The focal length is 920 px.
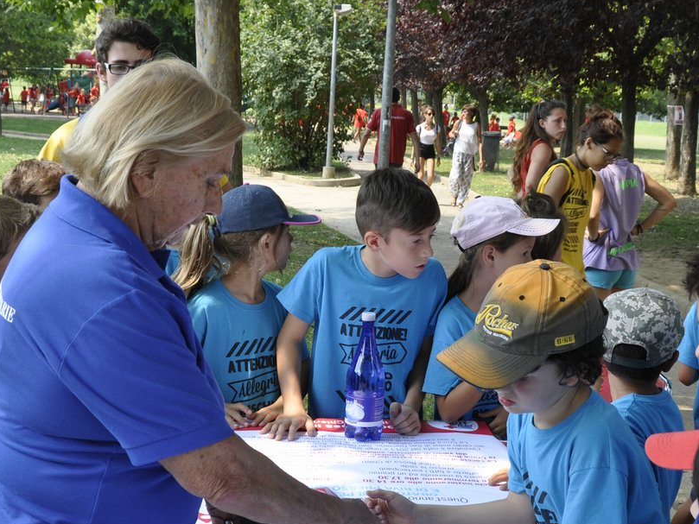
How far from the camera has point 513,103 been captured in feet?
110

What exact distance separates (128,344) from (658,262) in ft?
38.5

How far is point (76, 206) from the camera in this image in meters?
1.80

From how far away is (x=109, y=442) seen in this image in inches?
68.0

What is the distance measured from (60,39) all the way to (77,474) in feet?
143

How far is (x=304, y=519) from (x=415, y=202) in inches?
64.5

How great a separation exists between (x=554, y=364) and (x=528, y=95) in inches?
1075

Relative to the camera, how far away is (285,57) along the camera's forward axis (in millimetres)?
21536

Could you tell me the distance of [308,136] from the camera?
71.3 ft

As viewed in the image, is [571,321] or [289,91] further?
[289,91]

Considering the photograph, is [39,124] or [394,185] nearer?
[394,185]

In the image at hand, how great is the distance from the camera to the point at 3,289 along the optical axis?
1810 millimetres

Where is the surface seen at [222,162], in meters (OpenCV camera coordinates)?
(-0.27, -0.21, 1.96)

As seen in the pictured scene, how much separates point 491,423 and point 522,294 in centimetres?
128

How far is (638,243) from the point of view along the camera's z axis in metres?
14.1

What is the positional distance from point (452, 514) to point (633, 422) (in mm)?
627

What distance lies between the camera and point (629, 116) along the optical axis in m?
16.7

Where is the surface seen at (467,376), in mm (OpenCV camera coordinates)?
(277, 271, 2147)

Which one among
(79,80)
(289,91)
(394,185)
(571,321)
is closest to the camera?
(571,321)

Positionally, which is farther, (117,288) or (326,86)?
(326,86)

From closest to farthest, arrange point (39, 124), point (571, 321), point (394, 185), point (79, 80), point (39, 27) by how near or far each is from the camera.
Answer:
point (571, 321)
point (394, 185)
point (39, 27)
point (39, 124)
point (79, 80)

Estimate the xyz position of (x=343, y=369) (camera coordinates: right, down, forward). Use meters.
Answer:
(-0.02, 0.41, 3.48)

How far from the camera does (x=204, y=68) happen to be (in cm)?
871
